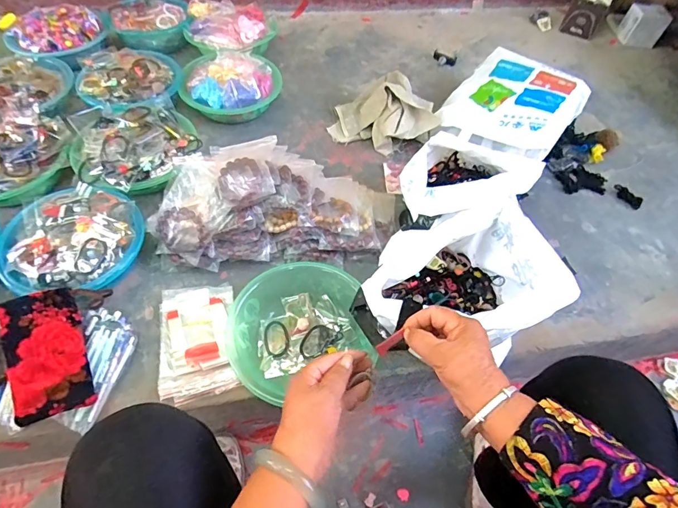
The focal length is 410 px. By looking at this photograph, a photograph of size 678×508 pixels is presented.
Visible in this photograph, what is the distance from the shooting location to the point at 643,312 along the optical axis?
2.617 feet

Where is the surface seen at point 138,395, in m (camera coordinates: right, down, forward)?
(-0.314, 0.221, 0.644)

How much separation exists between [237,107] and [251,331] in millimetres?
541

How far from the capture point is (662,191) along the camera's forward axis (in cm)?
97.3

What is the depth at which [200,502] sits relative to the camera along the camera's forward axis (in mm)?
370

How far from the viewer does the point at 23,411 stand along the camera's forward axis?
0.537 meters

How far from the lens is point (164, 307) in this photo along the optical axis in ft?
2.330

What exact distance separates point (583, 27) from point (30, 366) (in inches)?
69.08

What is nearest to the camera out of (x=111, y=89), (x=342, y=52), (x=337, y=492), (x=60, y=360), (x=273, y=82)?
(x=60, y=360)

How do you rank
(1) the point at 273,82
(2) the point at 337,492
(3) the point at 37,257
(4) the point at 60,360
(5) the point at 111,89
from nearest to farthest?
(4) the point at 60,360, (3) the point at 37,257, (2) the point at 337,492, (5) the point at 111,89, (1) the point at 273,82

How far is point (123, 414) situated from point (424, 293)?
487 millimetres

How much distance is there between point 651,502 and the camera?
29.6cm

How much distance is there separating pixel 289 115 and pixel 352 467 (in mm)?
810

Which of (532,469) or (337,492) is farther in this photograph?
(337,492)

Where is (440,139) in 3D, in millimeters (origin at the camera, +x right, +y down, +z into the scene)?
(197, -222, 795)

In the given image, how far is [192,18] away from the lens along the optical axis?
43.54 inches

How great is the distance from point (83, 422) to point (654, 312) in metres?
1.018

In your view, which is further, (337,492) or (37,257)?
(337,492)

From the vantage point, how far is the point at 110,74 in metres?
0.927

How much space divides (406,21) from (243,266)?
106.2 centimetres

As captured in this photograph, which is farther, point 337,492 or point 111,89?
point 111,89

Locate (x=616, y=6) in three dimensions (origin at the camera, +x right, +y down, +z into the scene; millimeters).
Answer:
(970, -866, 1422)

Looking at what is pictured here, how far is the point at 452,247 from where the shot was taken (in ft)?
2.587
